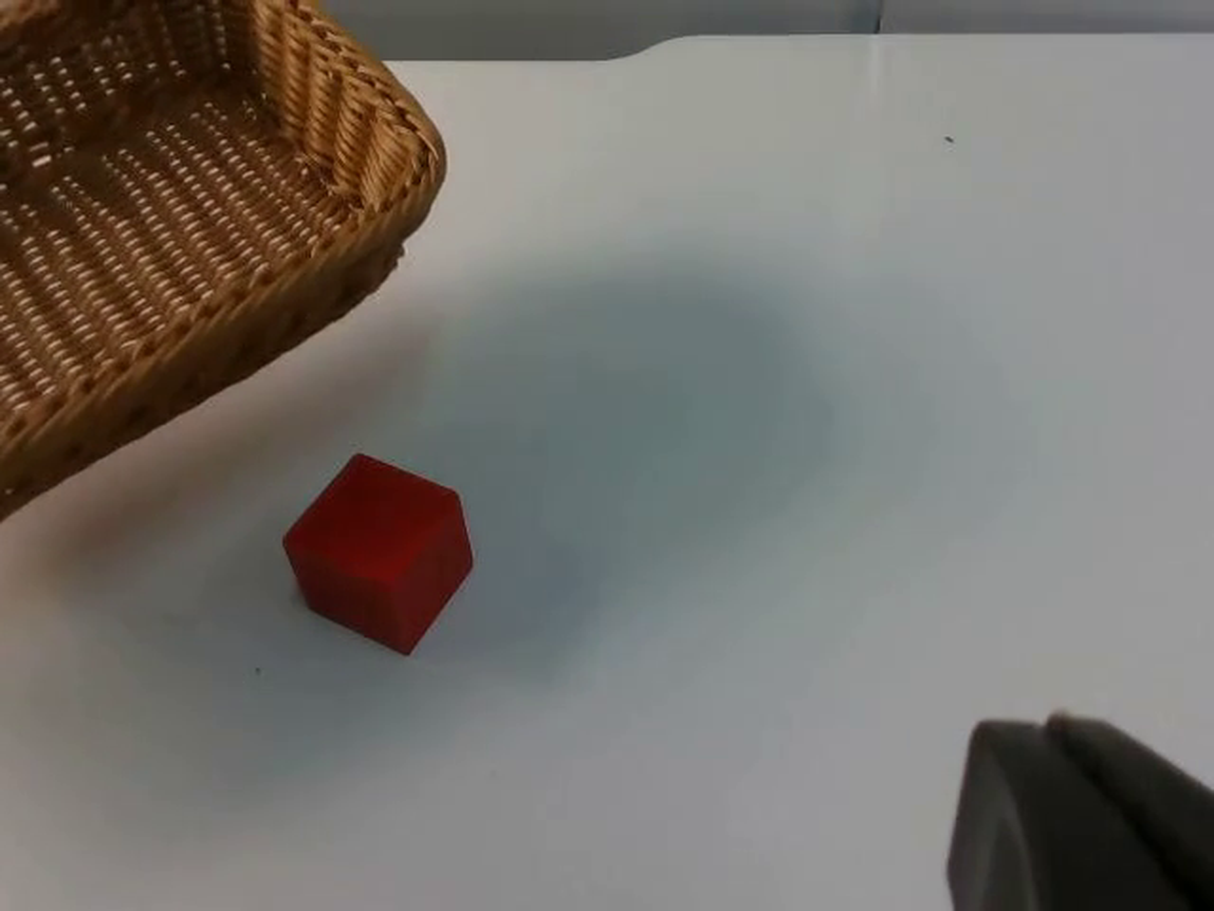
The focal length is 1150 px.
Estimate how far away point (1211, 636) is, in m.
0.461
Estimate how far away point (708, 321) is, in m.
0.589
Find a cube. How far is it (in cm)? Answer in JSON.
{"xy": [378, 551], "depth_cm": 43.6}
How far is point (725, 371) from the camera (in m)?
0.566
